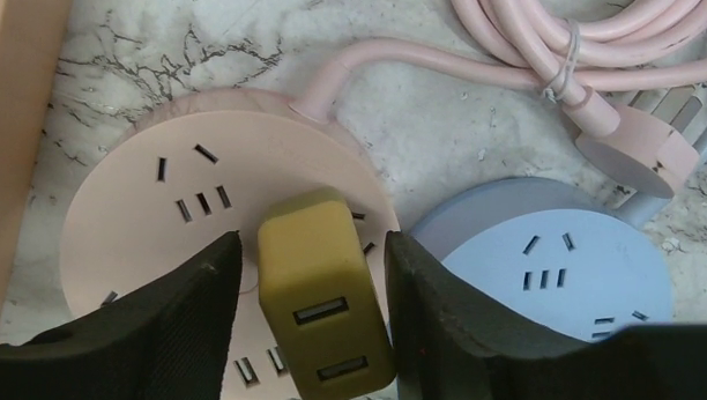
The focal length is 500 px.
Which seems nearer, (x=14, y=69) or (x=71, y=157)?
(x=14, y=69)

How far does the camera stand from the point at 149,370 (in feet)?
0.238

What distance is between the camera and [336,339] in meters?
0.123

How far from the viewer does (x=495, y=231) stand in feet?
0.546

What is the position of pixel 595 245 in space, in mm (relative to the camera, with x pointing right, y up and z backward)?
(83, -16, -176)

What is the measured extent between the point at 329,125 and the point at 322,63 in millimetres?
23

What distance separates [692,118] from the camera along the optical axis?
178 millimetres

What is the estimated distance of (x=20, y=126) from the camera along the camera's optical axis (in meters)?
0.141

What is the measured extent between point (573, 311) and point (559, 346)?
0.128 metres

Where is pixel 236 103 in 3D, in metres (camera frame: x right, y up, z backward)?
(-0.035, 0.028, -0.145)

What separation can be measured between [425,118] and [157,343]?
12.7cm

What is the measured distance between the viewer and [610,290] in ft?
0.604

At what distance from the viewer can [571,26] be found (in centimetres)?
15.6

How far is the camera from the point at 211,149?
142 mm

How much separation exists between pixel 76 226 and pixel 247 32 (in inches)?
3.11

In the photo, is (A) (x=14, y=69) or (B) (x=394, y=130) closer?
(A) (x=14, y=69)

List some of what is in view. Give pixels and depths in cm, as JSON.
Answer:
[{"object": "round pink power strip", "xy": [149, 214], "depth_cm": 14.7}, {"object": "olive-yellow plug", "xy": [322, 295], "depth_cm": 12.0}]

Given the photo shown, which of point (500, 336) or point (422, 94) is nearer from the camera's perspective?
point (500, 336)
